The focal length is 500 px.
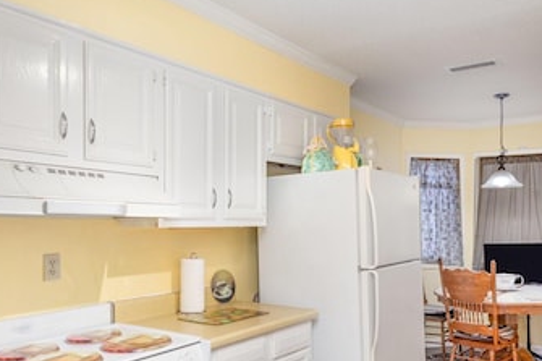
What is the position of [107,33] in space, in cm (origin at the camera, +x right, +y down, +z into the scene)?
(-73, -65, 243)

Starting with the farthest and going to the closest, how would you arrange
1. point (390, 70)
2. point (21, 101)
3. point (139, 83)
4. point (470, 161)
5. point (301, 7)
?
point (470, 161) > point (390, 70) > point (301, 7) > point (139, 83) > point (21, 101)

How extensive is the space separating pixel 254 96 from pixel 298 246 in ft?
2.97

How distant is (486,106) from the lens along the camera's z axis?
4.96 metres

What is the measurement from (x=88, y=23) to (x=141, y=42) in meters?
0.28

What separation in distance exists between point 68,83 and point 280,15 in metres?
1.33

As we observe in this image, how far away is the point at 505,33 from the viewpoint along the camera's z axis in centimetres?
310

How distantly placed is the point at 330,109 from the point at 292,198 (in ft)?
3.60

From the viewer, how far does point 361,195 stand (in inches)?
108

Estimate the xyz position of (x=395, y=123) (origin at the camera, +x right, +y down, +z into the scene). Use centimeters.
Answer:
(139, -61, 556)

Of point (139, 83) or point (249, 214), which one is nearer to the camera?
point (139, 83)

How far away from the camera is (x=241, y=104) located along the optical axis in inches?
113

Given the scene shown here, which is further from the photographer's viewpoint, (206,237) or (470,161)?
(470,161)

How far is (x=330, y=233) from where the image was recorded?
9.29 feet

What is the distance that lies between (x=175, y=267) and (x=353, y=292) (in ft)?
3.25

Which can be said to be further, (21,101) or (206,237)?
(206,237)

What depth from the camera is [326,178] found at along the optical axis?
2869 mm

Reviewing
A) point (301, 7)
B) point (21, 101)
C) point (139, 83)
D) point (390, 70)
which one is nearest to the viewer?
point (21, 101)

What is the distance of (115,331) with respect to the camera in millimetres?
2292

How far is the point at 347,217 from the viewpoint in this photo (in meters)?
2.77

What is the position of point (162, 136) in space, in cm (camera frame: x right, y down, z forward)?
(-49, -19, 242)

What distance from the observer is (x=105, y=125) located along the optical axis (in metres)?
2.20

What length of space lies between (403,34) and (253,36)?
0.93m
